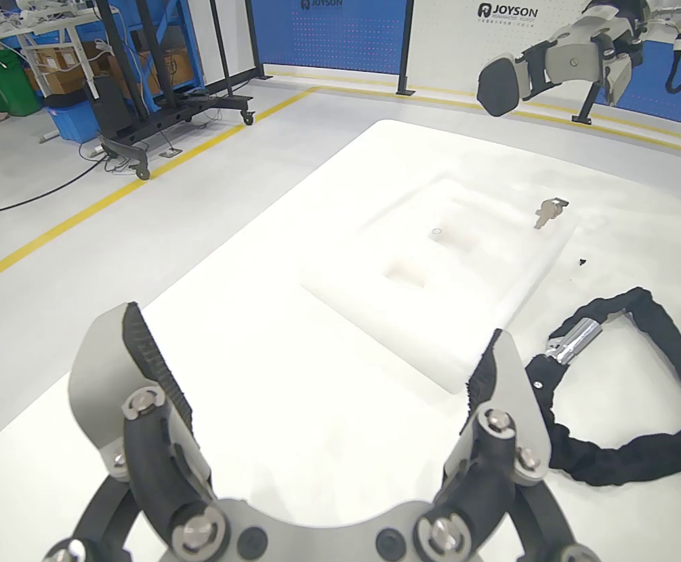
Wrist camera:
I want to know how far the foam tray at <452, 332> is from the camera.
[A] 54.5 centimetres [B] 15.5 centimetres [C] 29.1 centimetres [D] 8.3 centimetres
C
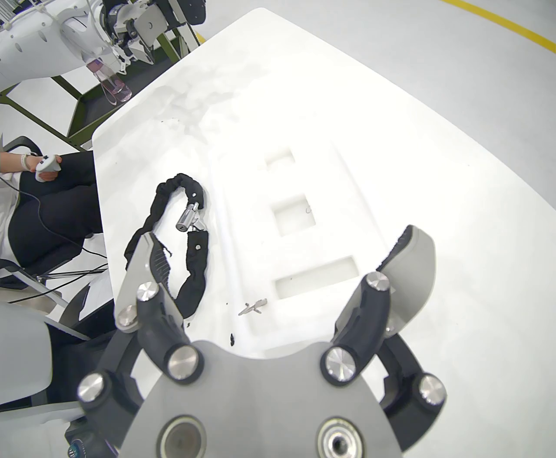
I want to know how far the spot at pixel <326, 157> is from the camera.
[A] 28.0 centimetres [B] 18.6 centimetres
A
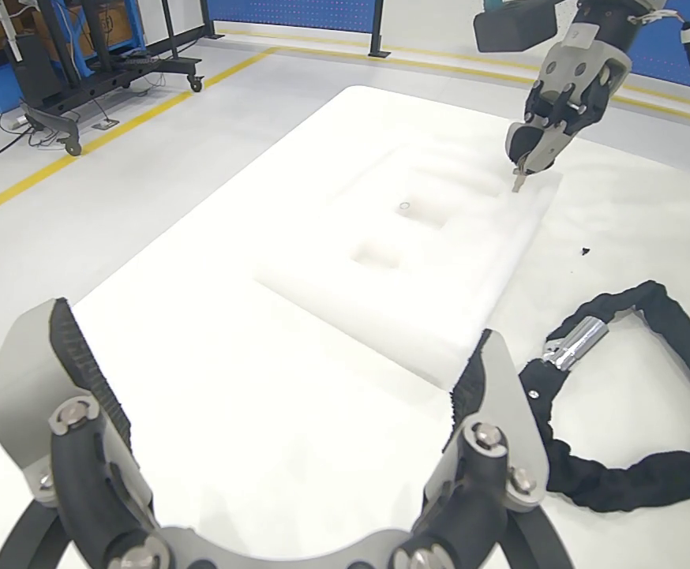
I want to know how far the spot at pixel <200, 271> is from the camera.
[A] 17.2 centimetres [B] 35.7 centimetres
B
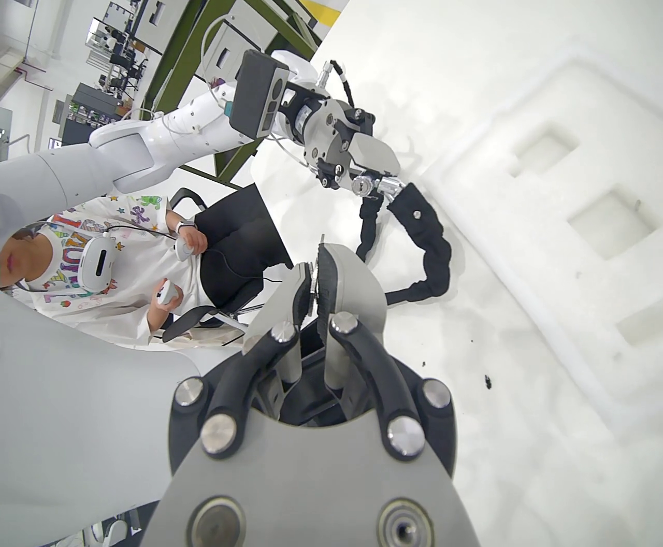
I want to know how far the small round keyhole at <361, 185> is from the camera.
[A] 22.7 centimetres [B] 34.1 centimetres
A
